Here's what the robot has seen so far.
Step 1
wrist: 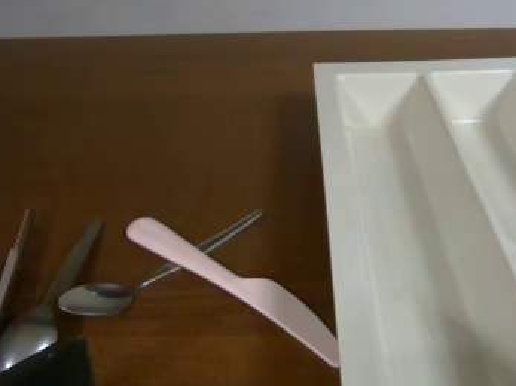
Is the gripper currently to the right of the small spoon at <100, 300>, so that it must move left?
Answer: Yes
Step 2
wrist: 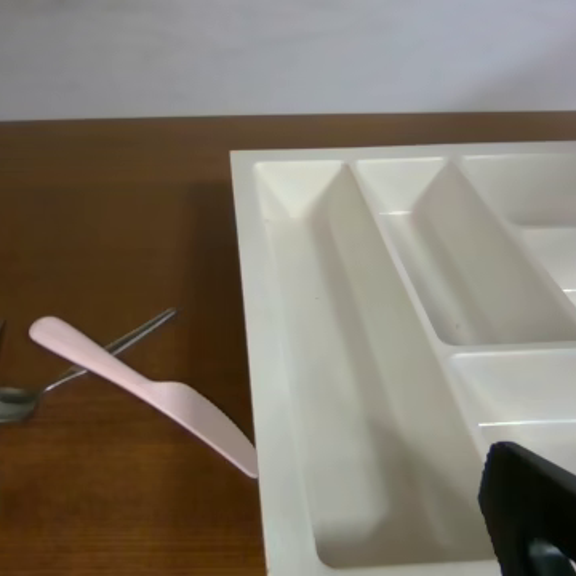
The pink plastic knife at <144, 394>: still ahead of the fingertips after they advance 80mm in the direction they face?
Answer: Yes
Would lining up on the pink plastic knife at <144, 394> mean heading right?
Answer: No
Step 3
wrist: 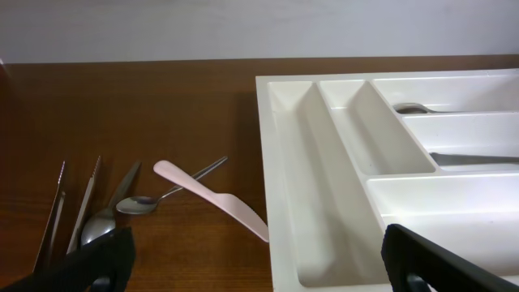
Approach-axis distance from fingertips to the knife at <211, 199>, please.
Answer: About 167mm
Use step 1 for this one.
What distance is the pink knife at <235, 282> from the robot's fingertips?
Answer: About 210mm
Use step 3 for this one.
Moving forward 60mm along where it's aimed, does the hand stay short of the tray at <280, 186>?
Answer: Yes
